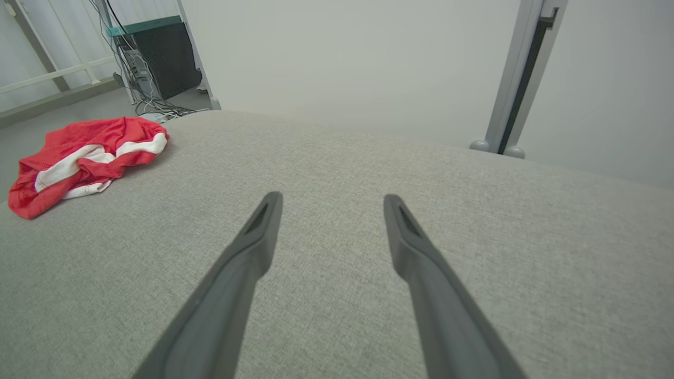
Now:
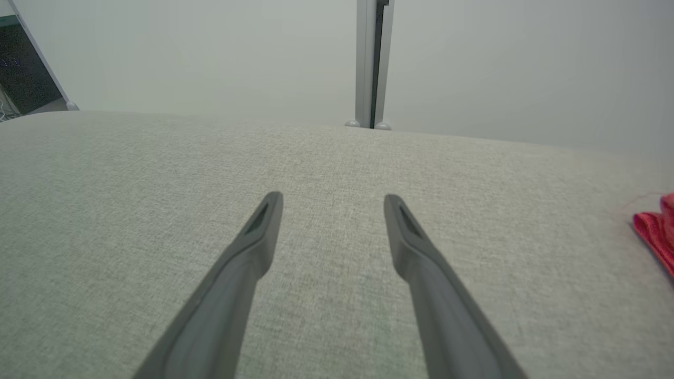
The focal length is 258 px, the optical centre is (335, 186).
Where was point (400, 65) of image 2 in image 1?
[553, 90]
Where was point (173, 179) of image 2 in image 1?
[380, 198]
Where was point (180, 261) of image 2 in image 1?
hidden
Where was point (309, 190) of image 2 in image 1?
[518, 230]
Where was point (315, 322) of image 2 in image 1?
[578, 363]
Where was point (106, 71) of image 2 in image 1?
[250, 74]
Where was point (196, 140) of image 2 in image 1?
[377, 159]
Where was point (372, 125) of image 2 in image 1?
[501, 147]
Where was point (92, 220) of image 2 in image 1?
[329, 226]
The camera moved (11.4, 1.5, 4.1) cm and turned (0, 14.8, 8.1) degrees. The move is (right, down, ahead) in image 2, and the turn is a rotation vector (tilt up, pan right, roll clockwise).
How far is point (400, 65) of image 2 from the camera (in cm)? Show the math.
In image 1: (553, 90)
Lens distortion: too large to triangulate
Depth ≈ 50.0 cm
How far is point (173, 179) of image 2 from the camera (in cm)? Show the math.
In image 1: (380, 198)
Lens distortion: small
Corrected for the turn = (380, 198) rotated by (0, -14.8, -8.1) degrees = (314, 196)
Parallax in x = 314 − 173 = 141 px
Pixels from centre = 314 − 335 = -21 px
Depth = (focal length × move right − pixels from centre × move ahead) ÷ parallax = (258 × 11.4 − (-21) × 4.1) ÷ 141 = (2941.2 − (-86.1)) ÷ 141 = 3027.3 ÷ 141 = 21.5 cm
